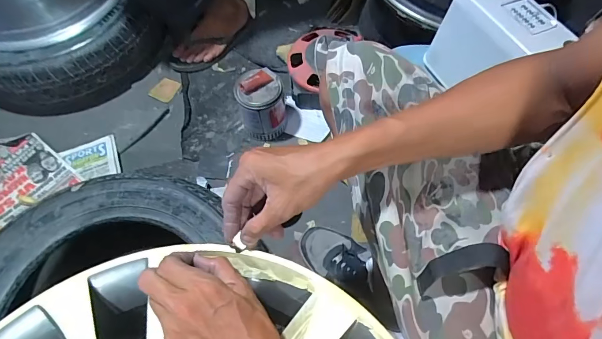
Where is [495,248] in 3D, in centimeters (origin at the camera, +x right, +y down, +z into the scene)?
(18.4, 7.4, 33.3)

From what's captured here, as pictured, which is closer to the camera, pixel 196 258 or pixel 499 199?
pixel 196 258

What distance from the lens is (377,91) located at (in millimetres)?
418

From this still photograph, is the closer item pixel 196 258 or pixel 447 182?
pixel 196 258

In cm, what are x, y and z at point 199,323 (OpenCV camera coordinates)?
(-8.4, 12.7, 29.1)

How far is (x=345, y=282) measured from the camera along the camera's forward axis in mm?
652

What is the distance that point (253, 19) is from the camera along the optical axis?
1.038 metres

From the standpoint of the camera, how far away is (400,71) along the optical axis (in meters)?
0.425

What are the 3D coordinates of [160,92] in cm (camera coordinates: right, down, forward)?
(-36.3, -20.0, 91.1)

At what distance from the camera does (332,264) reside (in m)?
0.672

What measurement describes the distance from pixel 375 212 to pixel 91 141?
0.741m

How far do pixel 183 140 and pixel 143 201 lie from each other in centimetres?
24.7

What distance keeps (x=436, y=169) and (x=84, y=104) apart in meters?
0.855

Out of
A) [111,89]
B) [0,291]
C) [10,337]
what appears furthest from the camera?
[111,89]

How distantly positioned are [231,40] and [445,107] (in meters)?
0.775

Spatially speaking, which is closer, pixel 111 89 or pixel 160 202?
pixel 160 202

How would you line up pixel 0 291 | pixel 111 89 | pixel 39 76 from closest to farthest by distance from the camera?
pixel 0 291 < pixel 39 76 < pixel 111 89

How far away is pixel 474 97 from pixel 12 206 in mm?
902

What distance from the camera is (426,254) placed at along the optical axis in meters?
0.394

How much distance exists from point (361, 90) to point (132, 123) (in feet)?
2.191

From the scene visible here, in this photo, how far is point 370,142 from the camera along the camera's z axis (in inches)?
12.84

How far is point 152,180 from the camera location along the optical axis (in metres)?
0.654

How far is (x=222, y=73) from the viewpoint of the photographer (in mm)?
947
